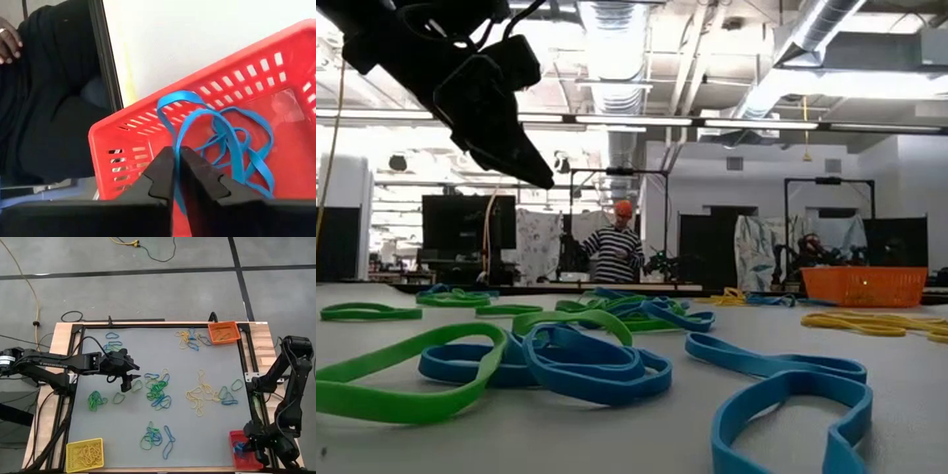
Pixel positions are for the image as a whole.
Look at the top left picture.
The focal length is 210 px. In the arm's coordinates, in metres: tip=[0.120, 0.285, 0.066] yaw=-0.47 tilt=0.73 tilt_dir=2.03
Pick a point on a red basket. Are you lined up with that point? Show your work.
Red basket: pixel (311, 78)
Spot straight below the gripper: (217, 148)
Gap right in the image ≈ 0.058 m
Gap up in the image ≈ 0.041 m
Image right, in the arm's axes = (cos(yaw), sin(yaw)) = (cos(-0.47), sin(-0.47)) = (0.892, -0.453)
Image up, in the arm's axes = (-sin(yaw), cos(yaw)) = (0.453, 0.892)
Move = gap right × image right + gap up × image up = 0.058 × (0.892, -0.453) + 0.041 × (0.453, 0.892) = (0.070, 0.010) m
Goal = tip + move = (0.120, 0.285) + (0.070, 0.010) = (0.190, 0.295) m
Length of the move = √(0.070² + 0.010²) = 0.071 m
Lined up (within 0.02 m)? 0.071 ≥ 0.02, so no
